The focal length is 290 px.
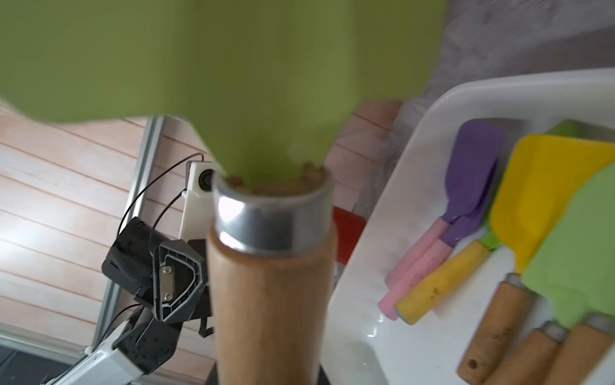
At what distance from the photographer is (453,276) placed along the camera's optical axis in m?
0.287

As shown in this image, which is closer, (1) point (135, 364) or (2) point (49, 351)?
(1) point (135, 364)

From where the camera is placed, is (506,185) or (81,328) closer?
(506,185)

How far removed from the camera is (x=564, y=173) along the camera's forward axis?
0.754 ft

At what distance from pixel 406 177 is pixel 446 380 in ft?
0.644

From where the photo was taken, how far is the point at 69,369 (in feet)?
1.080

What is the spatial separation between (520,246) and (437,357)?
0.135m

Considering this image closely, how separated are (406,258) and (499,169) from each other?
0.405 feet

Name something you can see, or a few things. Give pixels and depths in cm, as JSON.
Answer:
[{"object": "handle", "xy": [271, 313], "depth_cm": 5.2}]

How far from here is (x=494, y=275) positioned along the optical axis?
28.5cm

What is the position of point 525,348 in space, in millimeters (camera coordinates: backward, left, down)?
(-217, -147, 100)

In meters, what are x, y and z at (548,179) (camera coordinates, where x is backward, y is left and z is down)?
(-0.236, -0.170, -0.008)

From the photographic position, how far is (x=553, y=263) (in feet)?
0.711

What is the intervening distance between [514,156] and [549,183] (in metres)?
0.031

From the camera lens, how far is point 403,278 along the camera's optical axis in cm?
33.8

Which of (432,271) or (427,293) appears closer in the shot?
(427,293)

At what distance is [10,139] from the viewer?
1.734ft

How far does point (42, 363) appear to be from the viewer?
2.082 feet
